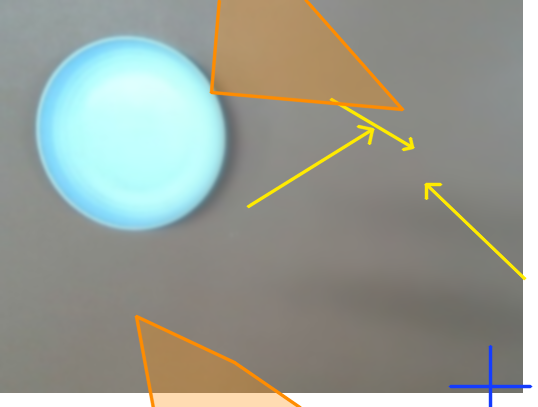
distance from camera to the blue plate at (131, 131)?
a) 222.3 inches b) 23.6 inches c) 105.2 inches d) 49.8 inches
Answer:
b
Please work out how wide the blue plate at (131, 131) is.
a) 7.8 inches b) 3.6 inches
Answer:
a
